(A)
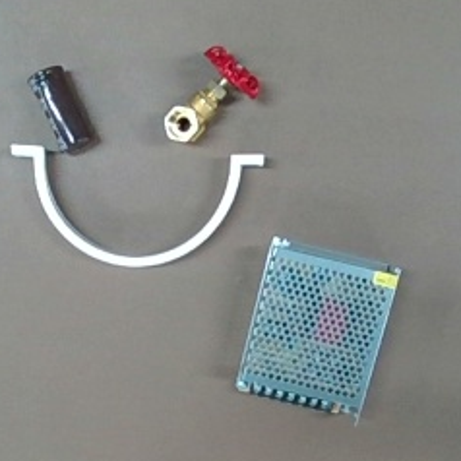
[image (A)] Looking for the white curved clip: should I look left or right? left
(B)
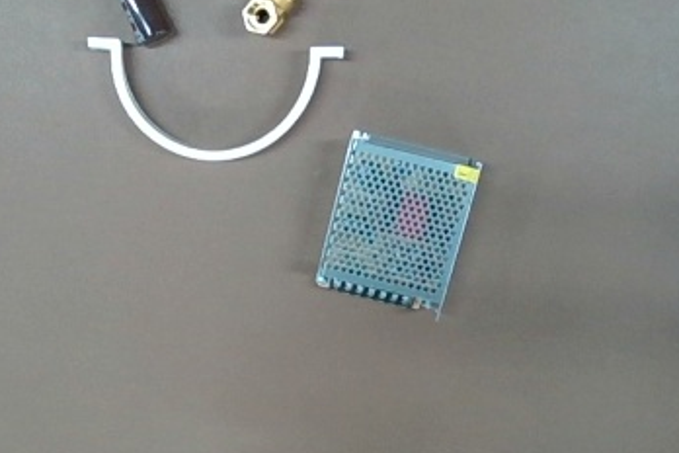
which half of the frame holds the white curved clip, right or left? left
